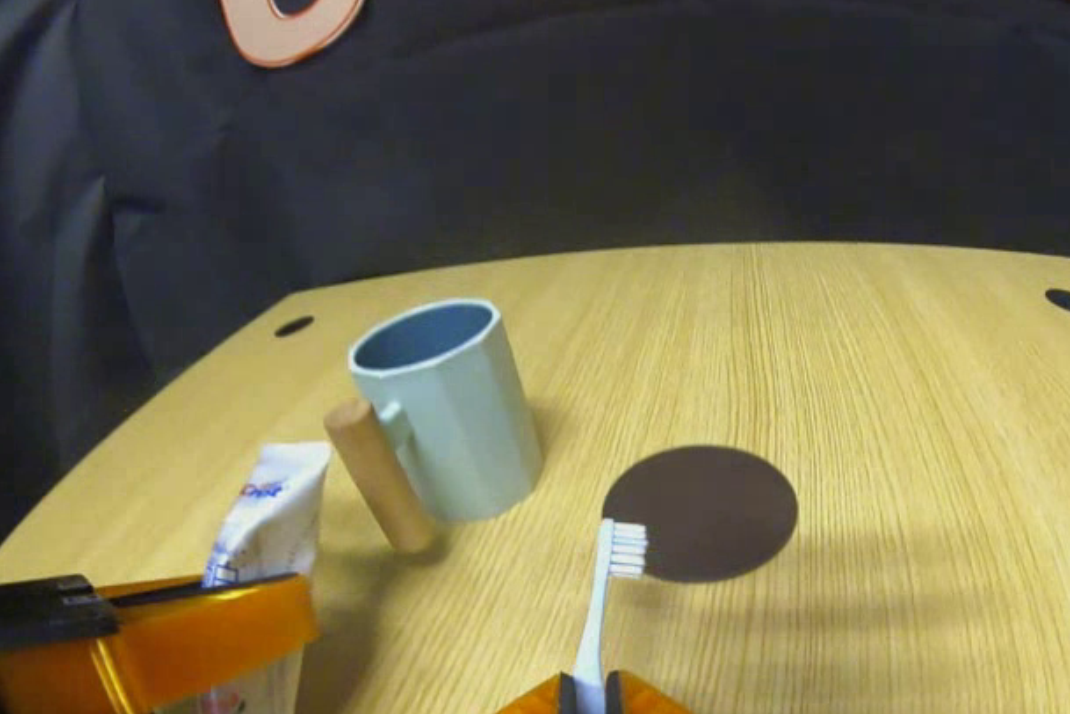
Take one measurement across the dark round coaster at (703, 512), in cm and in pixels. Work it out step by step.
Real span: about 9.5 cm
Edge pixels: (605, 514), (798, 514)
Span in pixels = 798 - 605 = 193 px
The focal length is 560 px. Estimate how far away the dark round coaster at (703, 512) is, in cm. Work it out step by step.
Depth = focal length * real span / span in pixels = 560 * 9.5 / 193 = 27.6 cm
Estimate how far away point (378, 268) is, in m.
0.71
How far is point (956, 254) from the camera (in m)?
0.47
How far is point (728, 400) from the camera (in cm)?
33.8
